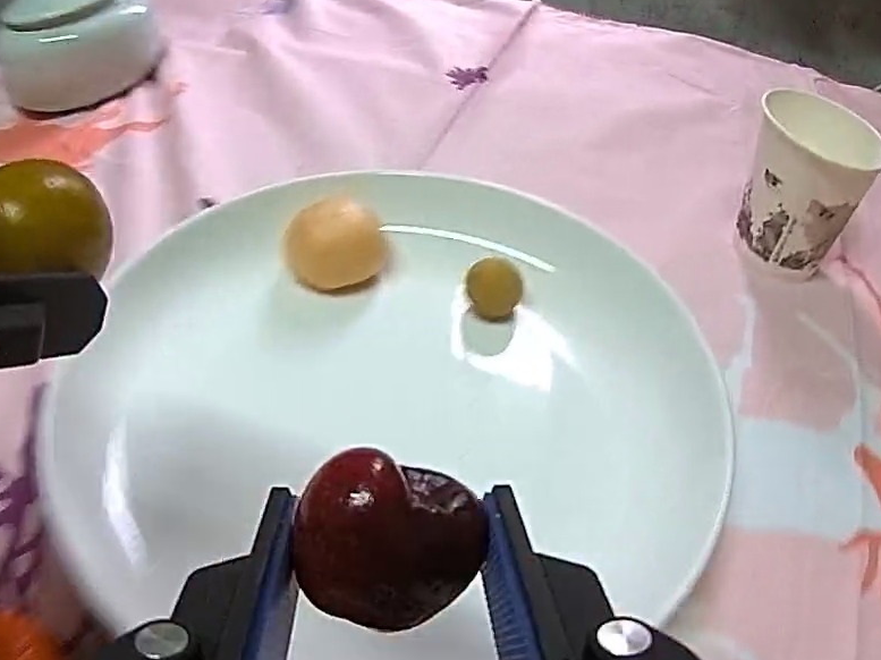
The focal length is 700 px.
To move the paper cup toward the frame edge it is already nearest, should the wrist yaw right or left?
left

Would the claim that the paper cup is smaller than the dark red fruit seen at x=389, y=540 be incorrect for the real objects?
yes

Would shifting the dark red fruit seen at x=389, y=540 to the left, in the camera's view, reduce its clearance from the paper cup?
no

Asked which side of the dark red fruit seen at x=389, y=540 the white jar is on, which answer would be the truth, left or right?
left

In a depth map from this camera where larger values mean farther, would the white jar have a smaller value than the paper cup?
no

Working up from the photo's lower edge, would the paper cup be met sooner than the dark red fruit seen at x=389, y=540?
no

